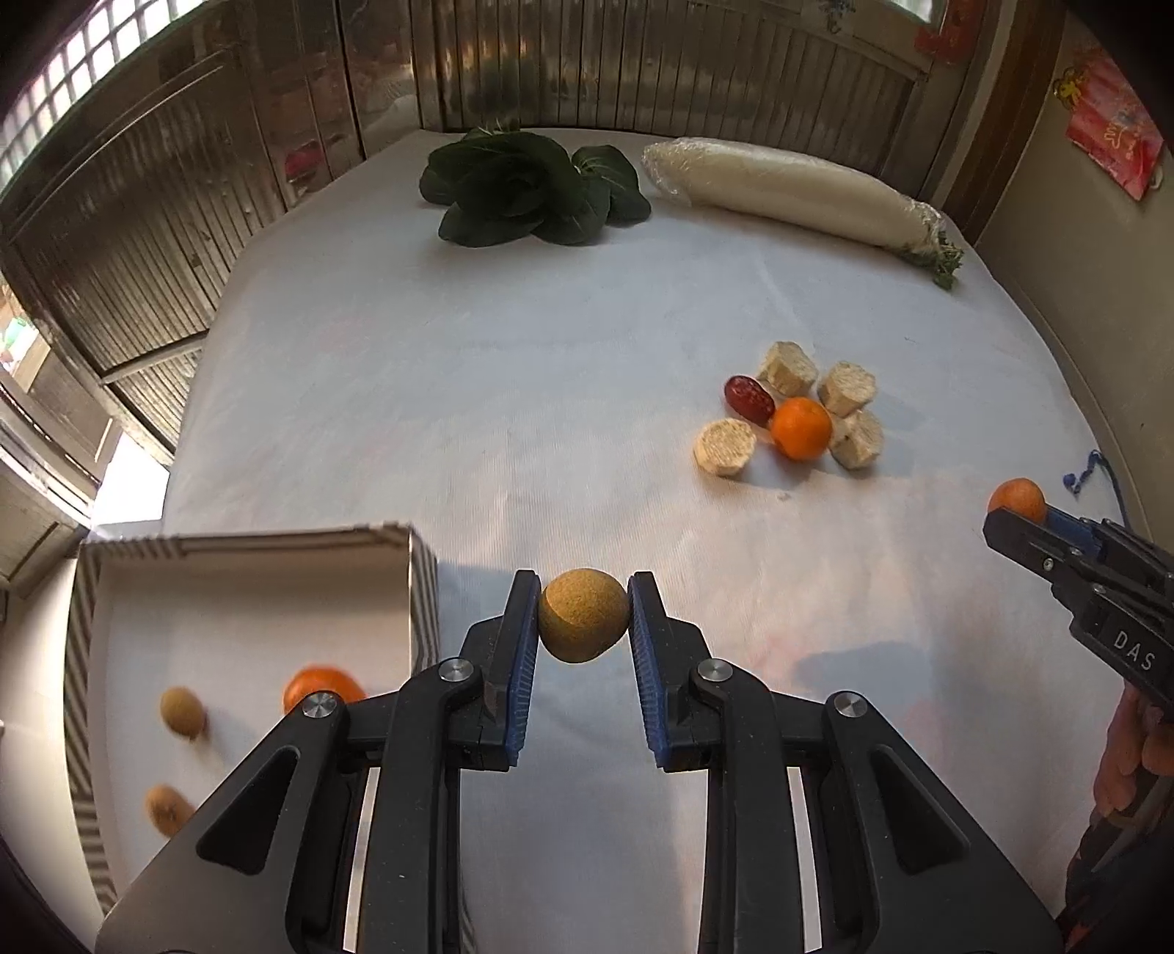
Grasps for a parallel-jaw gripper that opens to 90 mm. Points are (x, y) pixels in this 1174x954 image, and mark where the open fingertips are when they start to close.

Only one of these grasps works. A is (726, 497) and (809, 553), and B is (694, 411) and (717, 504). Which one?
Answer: B

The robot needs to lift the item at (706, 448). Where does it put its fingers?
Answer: [[678, 429], [762, 478]]

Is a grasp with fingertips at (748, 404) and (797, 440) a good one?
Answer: No

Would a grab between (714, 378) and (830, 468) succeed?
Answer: Yes

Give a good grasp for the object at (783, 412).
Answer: [[718, 375], [828, 470]]

